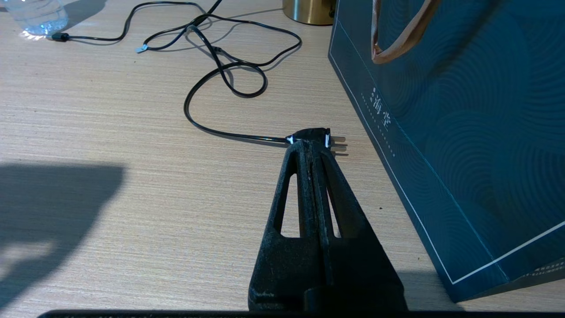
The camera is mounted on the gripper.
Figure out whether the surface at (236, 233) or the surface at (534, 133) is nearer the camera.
surface at (534, 133)
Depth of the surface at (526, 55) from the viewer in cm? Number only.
12.9
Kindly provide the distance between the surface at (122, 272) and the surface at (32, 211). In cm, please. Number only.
10.7
